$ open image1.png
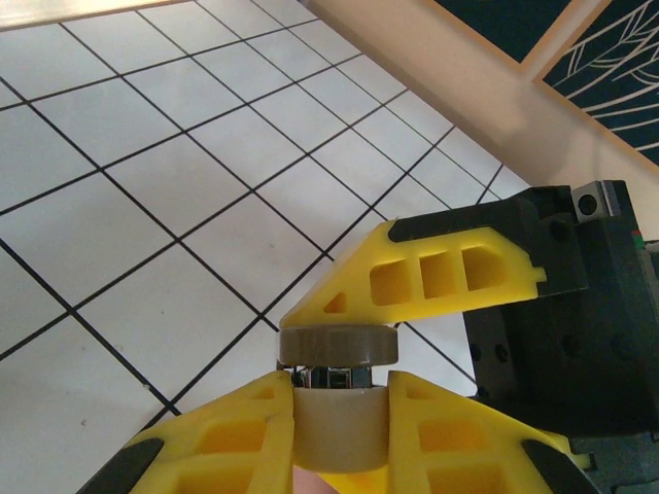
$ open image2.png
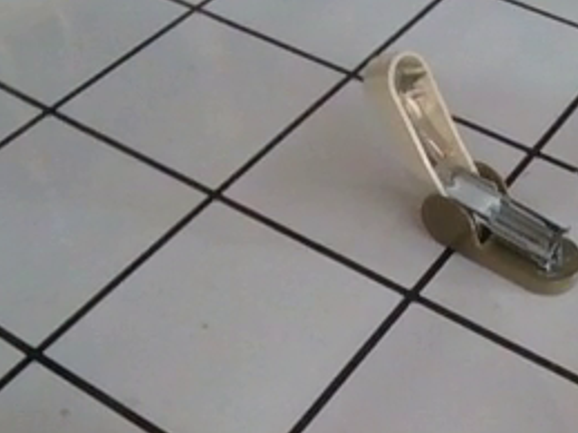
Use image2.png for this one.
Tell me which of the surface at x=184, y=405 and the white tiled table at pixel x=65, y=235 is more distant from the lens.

The white tiled table at pixel x=65, y=235 is deeper.

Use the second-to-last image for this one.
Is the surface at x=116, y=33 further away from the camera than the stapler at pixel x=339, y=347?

yes

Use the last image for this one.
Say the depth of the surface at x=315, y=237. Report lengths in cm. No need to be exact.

About 37 centimeters from the camera.

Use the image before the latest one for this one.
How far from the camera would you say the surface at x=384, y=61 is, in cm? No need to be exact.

About 73 centimeters from the camera.

